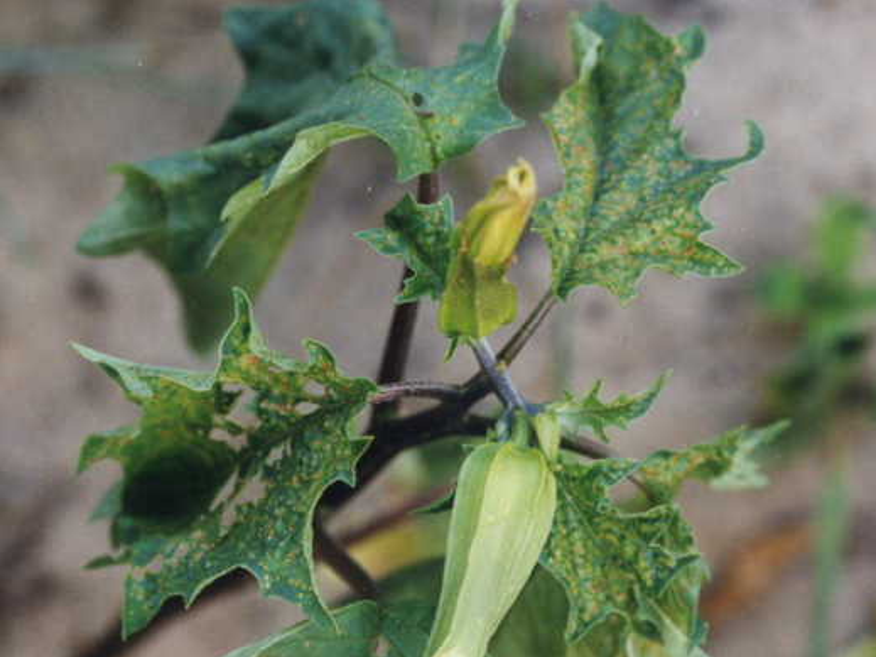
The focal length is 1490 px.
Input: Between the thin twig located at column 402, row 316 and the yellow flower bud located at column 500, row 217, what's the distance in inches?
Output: I'd say 1.8 inches.
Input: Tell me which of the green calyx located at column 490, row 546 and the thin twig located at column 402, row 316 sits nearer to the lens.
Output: The green calyx, by the look of it.
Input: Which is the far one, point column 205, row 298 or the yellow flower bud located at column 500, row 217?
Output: Point column 205, row 298 lies farther out.
